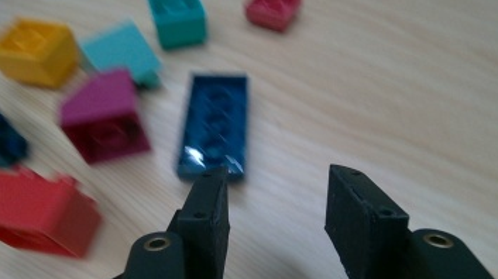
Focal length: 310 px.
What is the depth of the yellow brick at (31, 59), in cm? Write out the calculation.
Real size ≈ 3.5 cm
Opposite edges: (27, 83), (38, 19)
Size in the image = sqrt((38 - 27)^2 + (83 - 19)^2) = 65 px
Distance = focal length * real size / size in the image = 310 * 3.5 / 65 = 16.7 cm
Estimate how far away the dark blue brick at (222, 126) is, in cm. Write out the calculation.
Real size ≈ 3.1 cm
Opposite edges: (183, 124), (247, 128)
Size in the image = sqrt((247 - 183)^2 + (128 - 124)^2) = 64 px
Distance = focal length * real size / size in the image = 310 * 3.1 / 64 = 15.0 cm
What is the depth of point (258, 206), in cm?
14.0
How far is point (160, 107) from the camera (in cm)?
17.2
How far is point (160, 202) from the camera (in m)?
0.139
